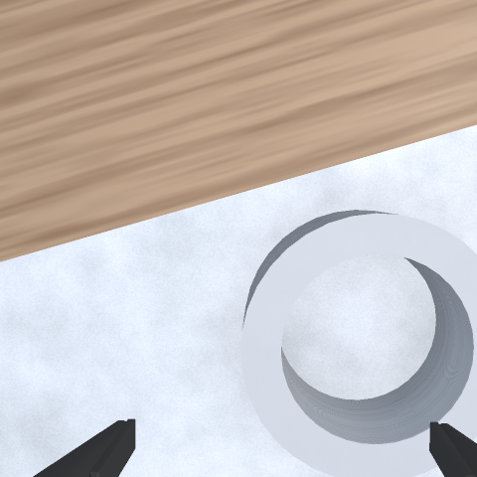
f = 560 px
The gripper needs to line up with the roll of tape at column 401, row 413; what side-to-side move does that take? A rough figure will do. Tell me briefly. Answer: From here, 52 mm to the right.
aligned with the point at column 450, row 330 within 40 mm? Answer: No.
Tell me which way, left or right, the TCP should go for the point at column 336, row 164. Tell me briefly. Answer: Right!
